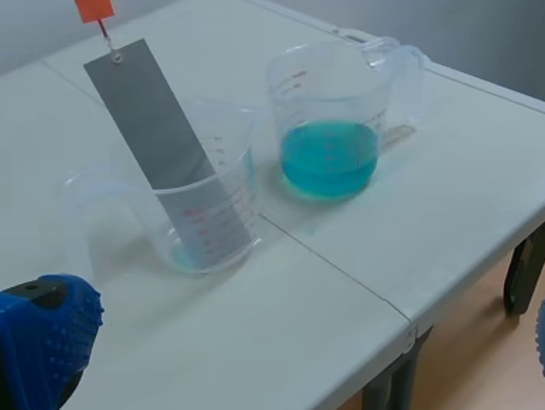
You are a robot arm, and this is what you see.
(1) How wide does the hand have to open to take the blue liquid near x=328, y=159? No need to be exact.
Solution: 0.07 meters
